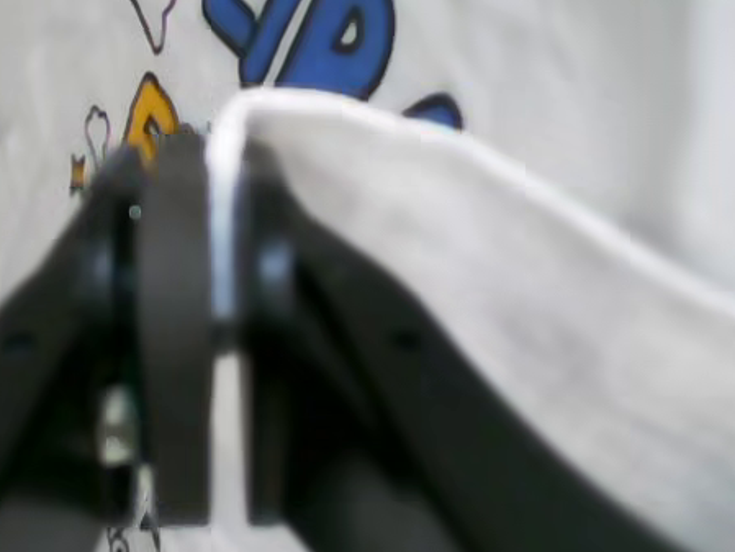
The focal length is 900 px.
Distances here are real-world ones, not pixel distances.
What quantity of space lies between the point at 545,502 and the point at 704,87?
0.145 meters

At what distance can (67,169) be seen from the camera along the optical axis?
0.512 meters

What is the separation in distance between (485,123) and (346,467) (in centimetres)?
16.7

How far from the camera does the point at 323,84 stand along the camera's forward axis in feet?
0.969

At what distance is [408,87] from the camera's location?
261 mm

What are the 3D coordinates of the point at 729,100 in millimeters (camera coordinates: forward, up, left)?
(189, 34, -69)

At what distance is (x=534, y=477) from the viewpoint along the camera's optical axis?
70mm

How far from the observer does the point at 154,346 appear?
0.093 m

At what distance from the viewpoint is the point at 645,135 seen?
203 millimetres

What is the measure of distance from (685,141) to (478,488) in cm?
14.6

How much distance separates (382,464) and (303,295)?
0.025m

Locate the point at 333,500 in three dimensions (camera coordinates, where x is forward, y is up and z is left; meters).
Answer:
(0.089, -0.022, 0.004)

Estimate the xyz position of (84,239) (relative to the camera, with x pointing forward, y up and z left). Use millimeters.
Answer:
(94, 4, 31)

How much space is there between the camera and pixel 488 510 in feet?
0.215

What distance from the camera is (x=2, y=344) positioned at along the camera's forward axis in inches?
3.14

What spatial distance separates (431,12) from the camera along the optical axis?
0.253 metres
